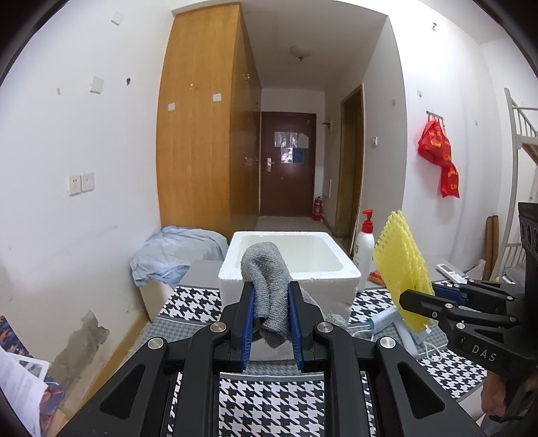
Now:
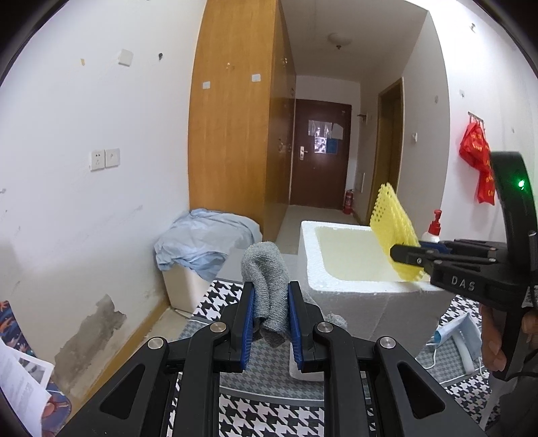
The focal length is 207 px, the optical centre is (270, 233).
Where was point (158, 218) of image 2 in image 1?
[131, 237]
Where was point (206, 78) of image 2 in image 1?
[171, 99]
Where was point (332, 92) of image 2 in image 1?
[296, 103]
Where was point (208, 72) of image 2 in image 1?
[173, 93]
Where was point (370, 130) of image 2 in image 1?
[334, 137]
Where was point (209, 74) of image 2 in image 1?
[174, 96]
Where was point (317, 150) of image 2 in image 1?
[283, 160]
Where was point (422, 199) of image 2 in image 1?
[385, 200]
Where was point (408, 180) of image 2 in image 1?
[371, 183]
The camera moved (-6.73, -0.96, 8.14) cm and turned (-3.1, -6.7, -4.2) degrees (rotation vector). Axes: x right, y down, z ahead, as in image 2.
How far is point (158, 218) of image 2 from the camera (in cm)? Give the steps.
Same point in image 1: (131, 237)
Lens distortion: too large to triangulate
Estimated depth ~ 113.5 cm
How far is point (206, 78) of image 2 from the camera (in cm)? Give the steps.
Same point in image 1: (171, 99)
Lens distortion: too large to triangulate
Estimated depth ~ 111.5 cm
